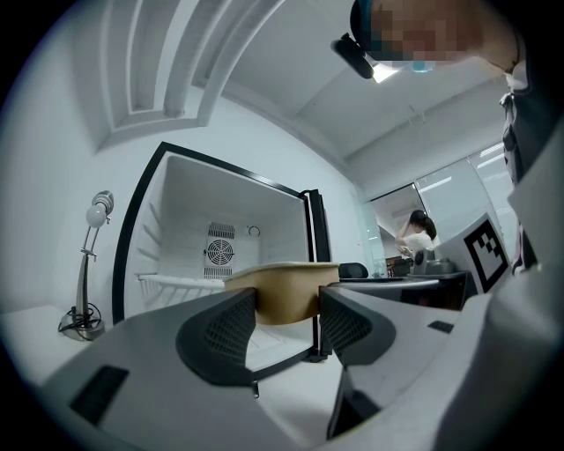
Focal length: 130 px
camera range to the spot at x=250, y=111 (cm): 103.4
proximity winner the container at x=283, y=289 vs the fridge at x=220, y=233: container
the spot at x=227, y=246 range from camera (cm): 42.8
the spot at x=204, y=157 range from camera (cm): 24.7
